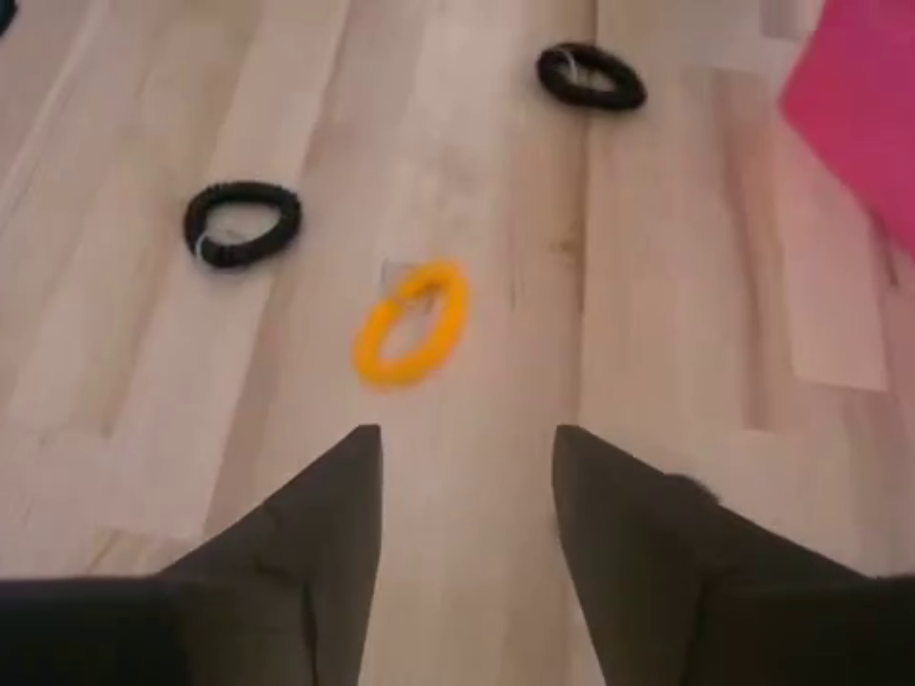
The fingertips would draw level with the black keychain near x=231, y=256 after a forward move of 17.4 cm.
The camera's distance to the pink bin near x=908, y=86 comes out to 25.9 cm.
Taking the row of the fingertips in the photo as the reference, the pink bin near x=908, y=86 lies above it.
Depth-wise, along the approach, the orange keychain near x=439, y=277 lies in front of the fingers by 17.5 cm.
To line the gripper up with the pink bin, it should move 19.9 cm to the right and 6.8 cm up.
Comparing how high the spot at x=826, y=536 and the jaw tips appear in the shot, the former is lower.
